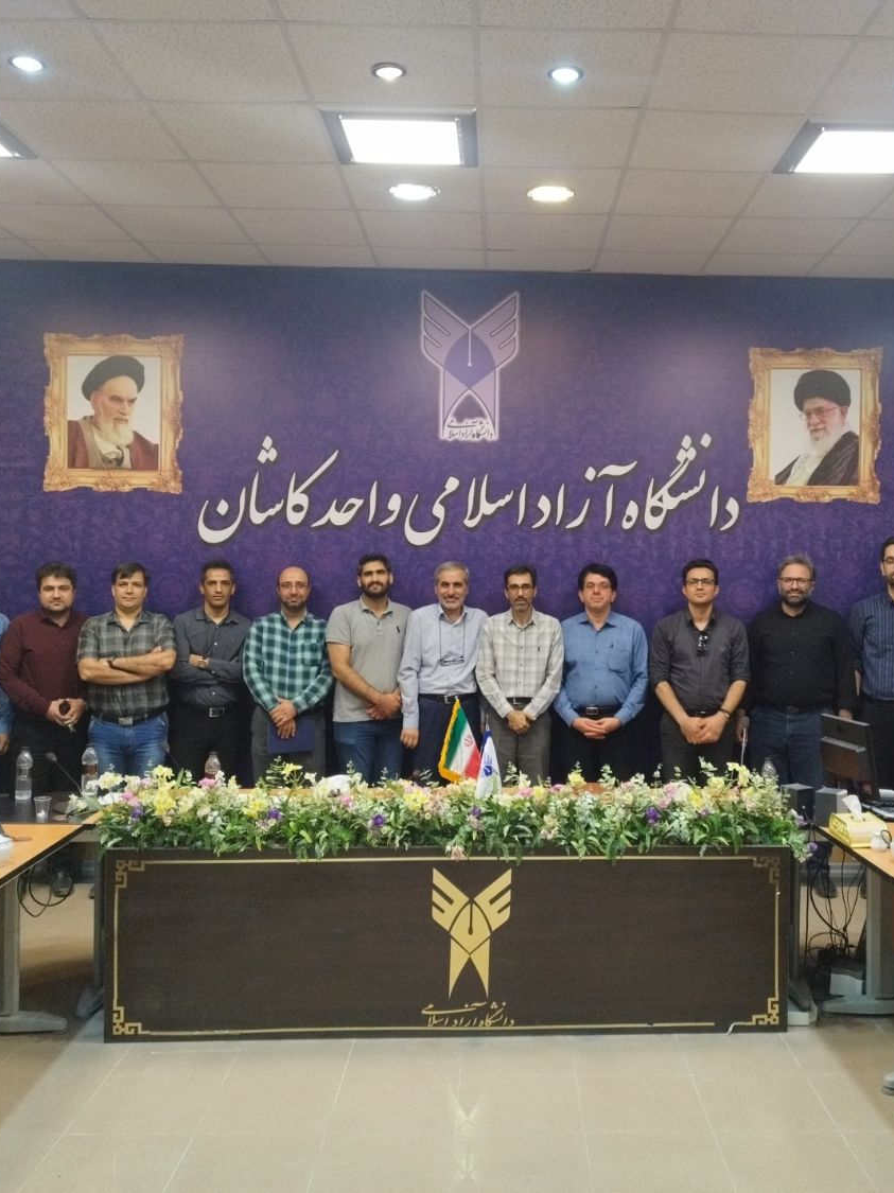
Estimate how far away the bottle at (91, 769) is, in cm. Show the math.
Endpoints: (89, 744), (86, 794)
True size ≈ 21.6 cm
Size in pixels = √((89 - 86)² + (794 - 744)²) = 50 px
Focal length ≈ 1100 px
Depth = focal length × true size / size in pixels = 1100 × 21.6 / 50 = 475.2 cm
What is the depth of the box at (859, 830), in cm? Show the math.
Endpoints: (826, 827), (886, 827)
True size ≈ 22.1 cm
Size in pixels = 886 - 826 = 60 px
Depth = focal length × true size / size in pixels = 1100 × 22.1 / 60 = 405.2 cm
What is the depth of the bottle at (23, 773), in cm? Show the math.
Endpoints: (23, 749), (22, 805)
True size ≈ 23.3 cm
Size in pixels = √((23 - 22)² + (805 - 749)²) = 56 px
Depth = focal length × true size / size in pixels = 1100 × 23.3 / 56 = 457.7 cm
